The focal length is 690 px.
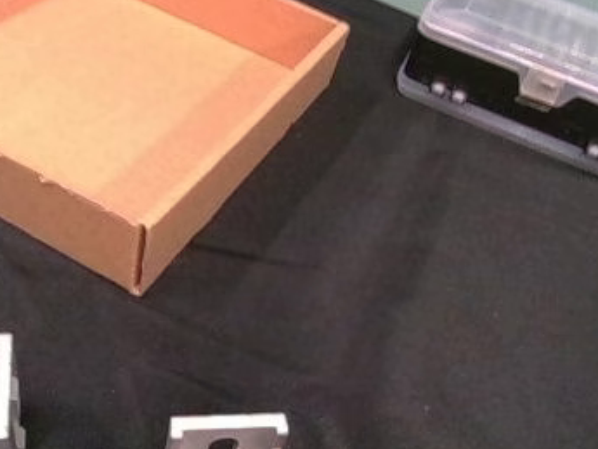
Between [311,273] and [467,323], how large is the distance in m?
0.07

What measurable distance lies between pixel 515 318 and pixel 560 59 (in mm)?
154

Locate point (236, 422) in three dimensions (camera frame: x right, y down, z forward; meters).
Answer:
(-0.018, 0.058, 0.197)

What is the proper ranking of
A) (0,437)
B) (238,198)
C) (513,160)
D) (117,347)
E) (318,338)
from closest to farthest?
1. (0,437)
2. (117,347)
3. (318,338)
4. (238,198)
5. (513,160)

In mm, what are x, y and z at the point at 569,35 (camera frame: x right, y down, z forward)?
(153, -108, 409)

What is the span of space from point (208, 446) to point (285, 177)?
16.6 cm

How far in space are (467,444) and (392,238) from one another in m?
0.10

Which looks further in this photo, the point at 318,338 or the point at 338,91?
the point at 338,91

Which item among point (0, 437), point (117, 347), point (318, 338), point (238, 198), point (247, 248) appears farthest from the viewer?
point (238, 198)

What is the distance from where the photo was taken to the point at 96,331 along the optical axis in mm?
252

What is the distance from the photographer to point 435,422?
0.27 meters

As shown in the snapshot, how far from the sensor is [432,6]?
39.8cm

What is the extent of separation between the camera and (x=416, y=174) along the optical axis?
372 millimetres

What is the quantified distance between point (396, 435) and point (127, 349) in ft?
0.34

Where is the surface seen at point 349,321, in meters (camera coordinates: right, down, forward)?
(0.020, 0.041, 0.289)

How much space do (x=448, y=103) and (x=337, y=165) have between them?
3.73 inches

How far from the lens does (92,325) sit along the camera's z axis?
25.4 cm

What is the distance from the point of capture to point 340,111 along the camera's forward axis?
39.5 centimetres

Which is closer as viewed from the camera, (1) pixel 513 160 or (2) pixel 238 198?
(2) pixel 238 198

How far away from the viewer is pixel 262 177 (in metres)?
0.34

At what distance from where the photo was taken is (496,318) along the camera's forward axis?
312mm

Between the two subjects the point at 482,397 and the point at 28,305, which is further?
the point at 482,397

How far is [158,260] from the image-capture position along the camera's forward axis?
0.27 meters
